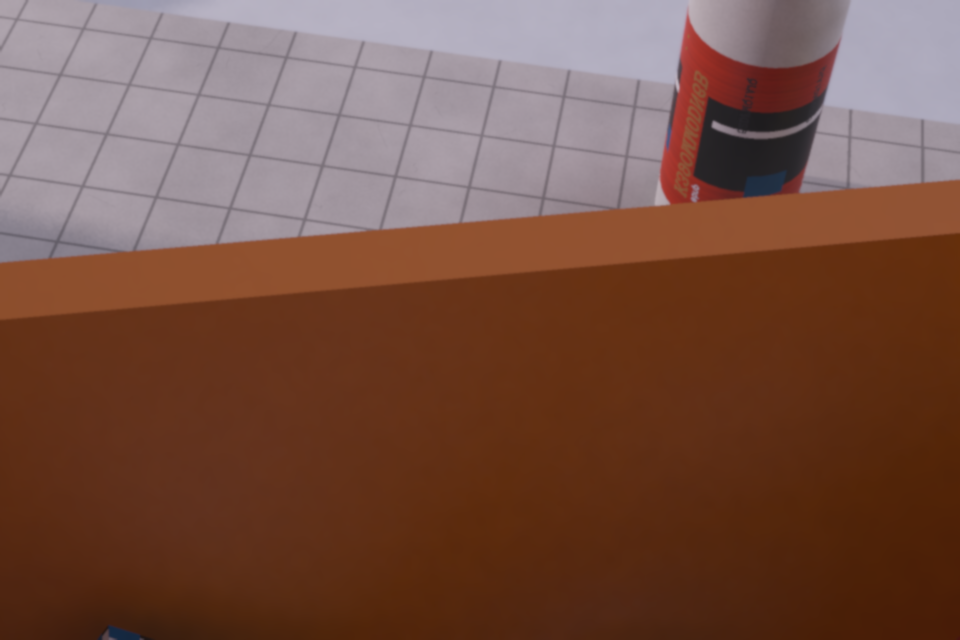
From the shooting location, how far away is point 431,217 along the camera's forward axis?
0.581 metres

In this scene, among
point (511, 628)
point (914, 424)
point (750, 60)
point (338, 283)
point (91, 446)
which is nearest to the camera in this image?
point (338, 283)

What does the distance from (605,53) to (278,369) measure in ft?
5.385

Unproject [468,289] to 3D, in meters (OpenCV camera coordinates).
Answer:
(-0.002, -0.005, 0.276)

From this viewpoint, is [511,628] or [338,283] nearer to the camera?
[338,283]

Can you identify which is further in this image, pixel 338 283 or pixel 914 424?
pixel 914 424

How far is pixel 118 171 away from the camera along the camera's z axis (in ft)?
1.939

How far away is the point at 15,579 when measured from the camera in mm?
327

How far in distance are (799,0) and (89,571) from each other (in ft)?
0.916

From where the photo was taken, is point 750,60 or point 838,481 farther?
point 750,60

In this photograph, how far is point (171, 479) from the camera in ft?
1.009

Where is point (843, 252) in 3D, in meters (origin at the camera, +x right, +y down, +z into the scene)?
(0.065, -0.012, 0.283)

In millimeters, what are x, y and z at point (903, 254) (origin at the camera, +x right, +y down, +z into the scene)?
(76, -12, 286)

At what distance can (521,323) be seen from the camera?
286mm

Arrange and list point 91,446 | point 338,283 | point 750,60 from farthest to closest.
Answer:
point 750,60, point 91,446, point 338,283

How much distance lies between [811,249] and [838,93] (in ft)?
5.353

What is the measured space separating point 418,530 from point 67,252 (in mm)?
274

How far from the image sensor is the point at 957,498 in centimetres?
35.8

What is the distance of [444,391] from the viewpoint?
29.8cm

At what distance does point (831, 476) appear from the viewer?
0.343m

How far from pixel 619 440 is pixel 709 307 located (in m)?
0.042

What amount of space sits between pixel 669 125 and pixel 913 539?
22.1 centimetres

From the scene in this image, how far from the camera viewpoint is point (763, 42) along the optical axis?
493mm
